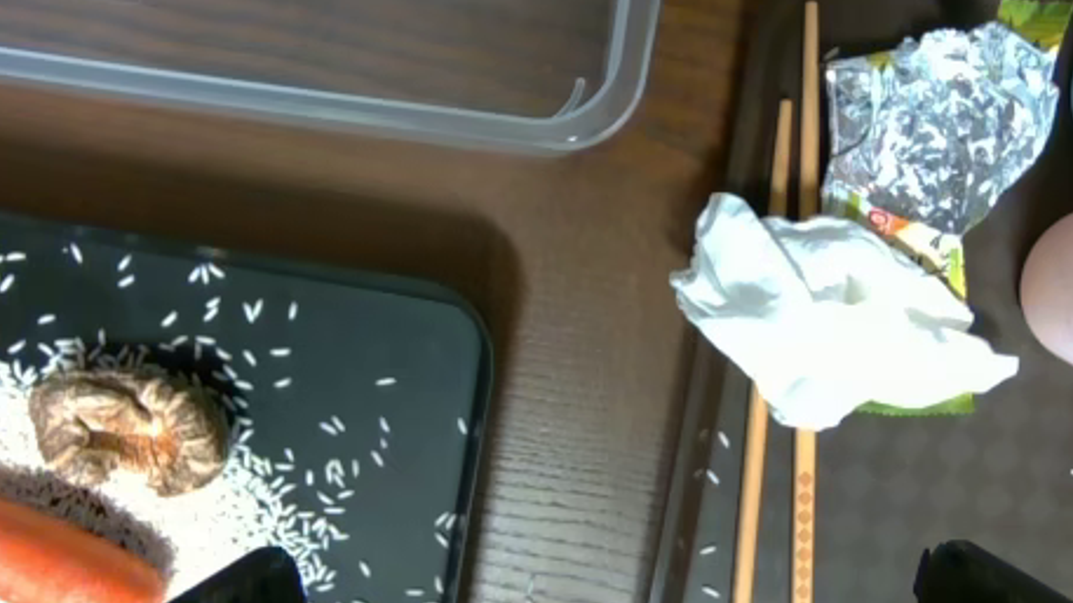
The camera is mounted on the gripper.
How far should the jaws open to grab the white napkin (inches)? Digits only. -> 2.5
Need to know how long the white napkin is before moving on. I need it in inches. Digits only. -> 3.8
